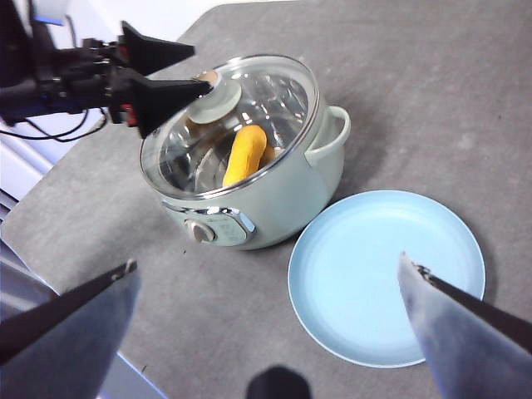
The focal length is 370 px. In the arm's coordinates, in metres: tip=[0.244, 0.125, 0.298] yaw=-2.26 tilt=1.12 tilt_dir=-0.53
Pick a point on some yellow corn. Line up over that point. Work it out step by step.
Yellow corn: pixel (243, 153)
Spot straight below the gripper: below the picture
Error right in the picture: about -0.103 m
Error up in the picture: about 0.301 m
Picture right, in the arm's axes = (cos(yaw), sin(yaw)) = (cos(-2.26), sin(-2.26)) = (-0.636, -0.772)
Picture up, in the arm's axes = (-sin(yaw), cos(yaw)) = (0.772, -0.636)
Move = error right * picture right + error up * picture up = -0.103 * (-0.636, -0.772) + 0.301 * (0.772, -0.636) = (0.298, -0.112) m
Target = tip + move = (0.244, 0.125) + (0.298, -0.112) = (0.542, 0.013) m
Length of the move = sqrt(0.298^2 + (-0.112)^2) = 0.318 m
Lined up before moving (within 0.02 m)? 0.318 >= 0.02, so no
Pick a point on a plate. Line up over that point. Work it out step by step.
Plate: pixel (386, 275)
Spot straight below the gripper: below the picture
Error right in the picture: about 0.042 m
Error up in the picture: about 0.139 m
Picture right, in the arm's axes = (cos(yaw), sin(yaw)) = (cos(-2.26), sin(-2.26)) = (-0.636, -0.772)
Picture up, in the arm's axes = (-sin(yaw), cos(yaw)) = (0.772, -0.636)
Move = error right * picture right + error up * picture up = 0.042 * (-0.636, -0.772) + 0.139 * (0.772, -0.636) = (0.081, -0.121) m
Target = tip + move = (0.244, 0.125) + (0.081, -0.121) = (0.325, 0.004) m
Length of the move = sqrt(0.081^2 + (-0.121)^2) = 0.146 m
Lined up before moving (within 0.02 m)? 0.146 >= 0.02, so no
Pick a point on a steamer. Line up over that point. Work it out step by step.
Steamer: pixel (274, 209)
Spot straight below the gripper: below the picture
Error right in the picture: about -0.062 m
Error up in the picture: about 0.201 m
Picture right, in the arm's axes = (cos(yaw), sin(yaw)) = (cos(-2.26), sin(-2.26)) = (-0.636, -0.772)
Picture up, in the arm's axes = (-sin(yaw), cos(yaw)) = (0.772, -0.636)
Move = error right * picture right + error up * picture up = -0.062 * (-0.636, -0.772) + 0.201 * (0.772, -0.636) = (0.195, -0.080) m
Target = tip + move = (0.244, 0.125) + (0.195, -0.080) = (0.439, 0.045) m
Length of the move = sqrt(0.195^2 + (-0.080)^2) = 0.211 m
Lined up before moving (within 0.02 m)? 0.211 >= 0.02, so no
